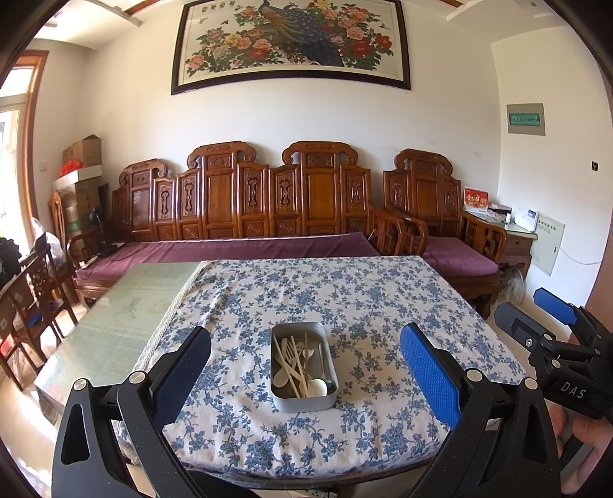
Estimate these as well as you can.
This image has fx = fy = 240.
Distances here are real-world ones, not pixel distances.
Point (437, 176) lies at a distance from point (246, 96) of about 1.56 meters.
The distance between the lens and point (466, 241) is 1.54 meters.
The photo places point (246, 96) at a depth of 1.35 meters.
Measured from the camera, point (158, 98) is 1.26 meters away.
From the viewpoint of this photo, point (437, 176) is 1.55 meters away.
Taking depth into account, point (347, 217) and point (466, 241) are 0.98 meters apart.
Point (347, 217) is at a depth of 1.61 meters.
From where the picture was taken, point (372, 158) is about 1.56 meters away.
